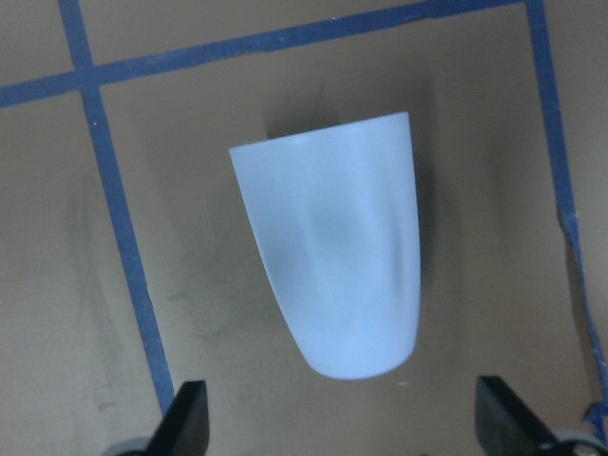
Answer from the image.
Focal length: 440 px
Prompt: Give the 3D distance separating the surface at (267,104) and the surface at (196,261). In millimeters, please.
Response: 91

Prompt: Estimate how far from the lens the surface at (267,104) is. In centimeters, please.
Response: 22.9

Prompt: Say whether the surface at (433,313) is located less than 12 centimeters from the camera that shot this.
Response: No.

